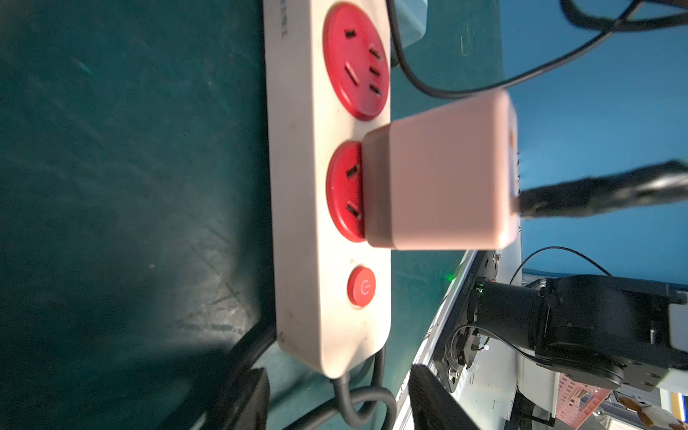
[request] Relative to the camera, is the spot at (447, 412) farther off than the round button seen at (361, 286)? (Y/N)
[reply] N
[request] Relative to the camera, is the spot at (420, 417) farther off than the spot at (512, 313)? (Y/N)
[reply] N
[request] Relative to the camera, is the spot at (76, 47) farther off than the spot at (204, 61)? (Y/N)
[reply] N
